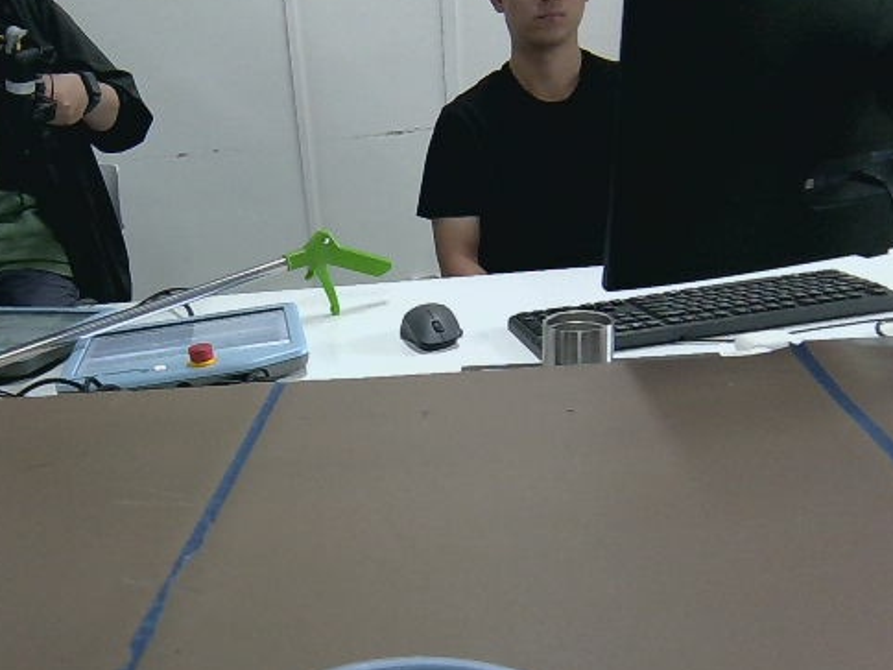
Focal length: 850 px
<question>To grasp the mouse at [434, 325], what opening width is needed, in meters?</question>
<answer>0.08</answer>
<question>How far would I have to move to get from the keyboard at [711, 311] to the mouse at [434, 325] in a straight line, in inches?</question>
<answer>13</answer>
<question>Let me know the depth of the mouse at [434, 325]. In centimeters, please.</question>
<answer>105</answer>
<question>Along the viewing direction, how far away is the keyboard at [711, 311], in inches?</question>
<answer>39</answer>
